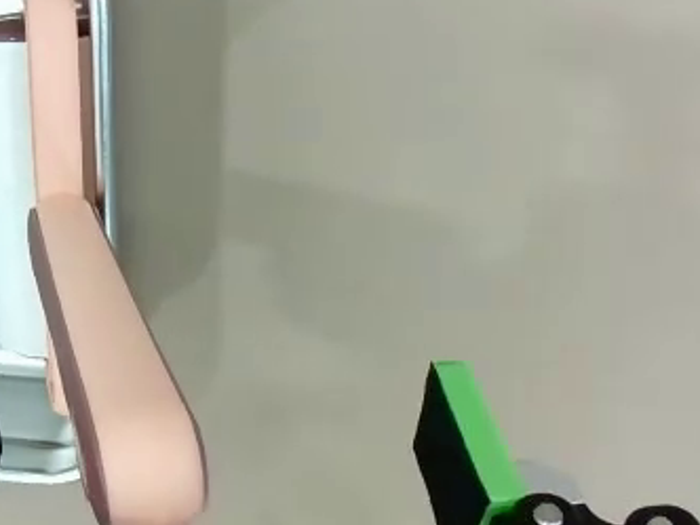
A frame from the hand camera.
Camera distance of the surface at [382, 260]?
272mm
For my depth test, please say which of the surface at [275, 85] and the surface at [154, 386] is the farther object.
The surface at [275, 85]
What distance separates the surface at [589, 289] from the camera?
285mm
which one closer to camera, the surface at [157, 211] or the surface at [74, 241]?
The surface at [74, 241]
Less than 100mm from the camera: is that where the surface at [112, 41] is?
No
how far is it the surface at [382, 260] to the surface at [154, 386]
162mm
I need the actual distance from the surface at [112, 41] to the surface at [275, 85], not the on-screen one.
55mm
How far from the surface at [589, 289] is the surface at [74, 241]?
196mm
